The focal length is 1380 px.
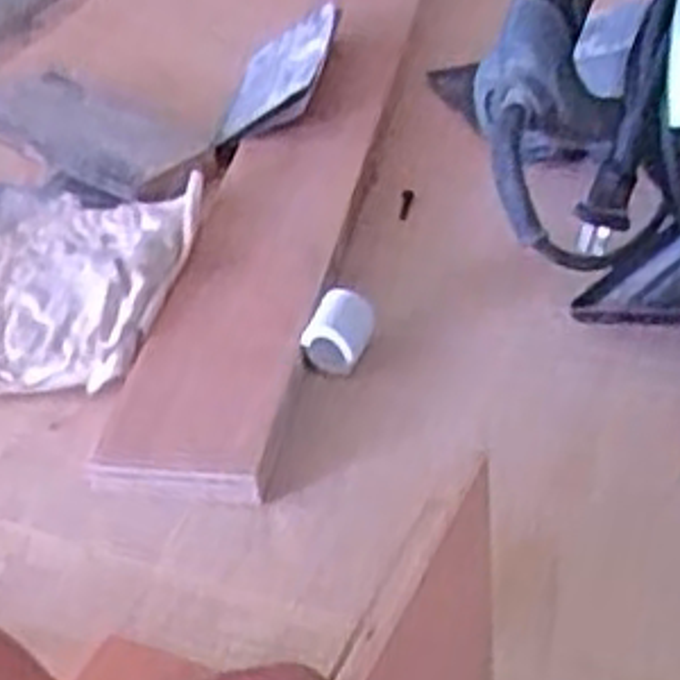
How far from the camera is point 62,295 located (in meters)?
0.710

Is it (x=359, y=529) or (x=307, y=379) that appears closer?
(x=359, y=529)

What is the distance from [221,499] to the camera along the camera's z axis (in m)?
0.598

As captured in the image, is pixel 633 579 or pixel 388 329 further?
pixel 388 329

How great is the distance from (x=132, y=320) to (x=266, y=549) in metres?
0.151

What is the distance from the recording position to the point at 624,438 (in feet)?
1.995

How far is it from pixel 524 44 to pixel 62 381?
10.58 inches

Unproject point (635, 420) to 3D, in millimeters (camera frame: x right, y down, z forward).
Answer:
(133, 36, 615)

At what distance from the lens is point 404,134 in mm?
808

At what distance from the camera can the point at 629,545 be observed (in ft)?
1.830

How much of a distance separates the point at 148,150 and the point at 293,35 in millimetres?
134

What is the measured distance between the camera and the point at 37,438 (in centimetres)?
65.1

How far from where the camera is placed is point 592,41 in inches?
27.37

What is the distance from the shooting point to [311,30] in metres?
0.879

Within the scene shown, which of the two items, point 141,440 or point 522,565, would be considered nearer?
point 522,565

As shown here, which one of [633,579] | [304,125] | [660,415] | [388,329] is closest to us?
[633,579]

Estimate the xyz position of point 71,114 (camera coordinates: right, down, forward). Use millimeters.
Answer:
(-160, -134, 850)

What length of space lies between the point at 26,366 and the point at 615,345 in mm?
285

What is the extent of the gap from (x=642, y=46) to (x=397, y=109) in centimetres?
24.2

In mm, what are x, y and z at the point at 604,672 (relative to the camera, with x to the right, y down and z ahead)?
(100, 126, 512)

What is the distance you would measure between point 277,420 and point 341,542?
0.233ft

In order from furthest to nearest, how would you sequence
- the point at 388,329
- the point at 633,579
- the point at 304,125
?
the point at 304,125 → the point at 388,329 → the point at 633,579

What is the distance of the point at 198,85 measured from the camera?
90.8cm
